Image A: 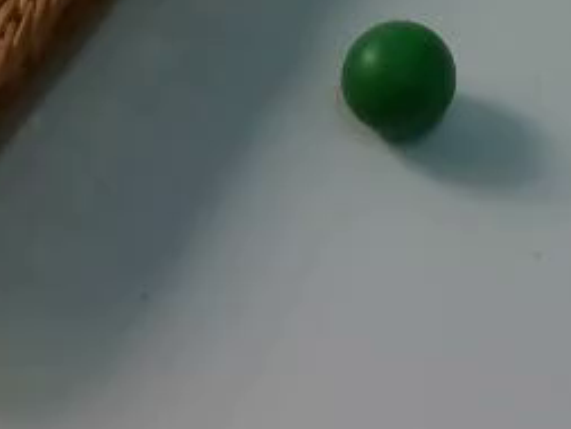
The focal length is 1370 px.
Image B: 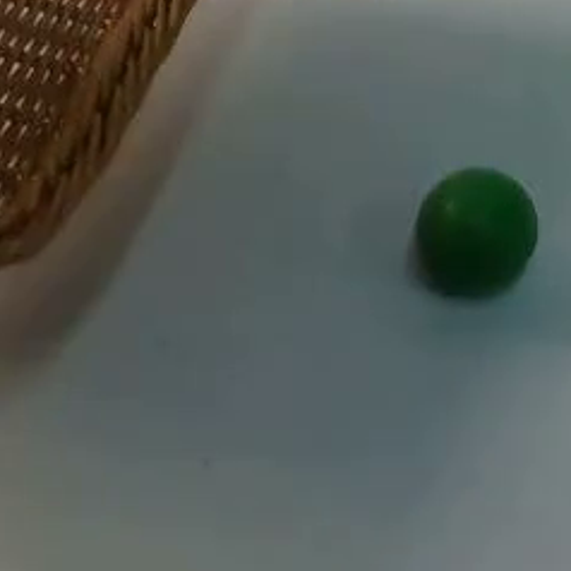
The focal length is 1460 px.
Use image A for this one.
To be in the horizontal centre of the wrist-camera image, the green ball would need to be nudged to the left.
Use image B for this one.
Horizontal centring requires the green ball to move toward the left.
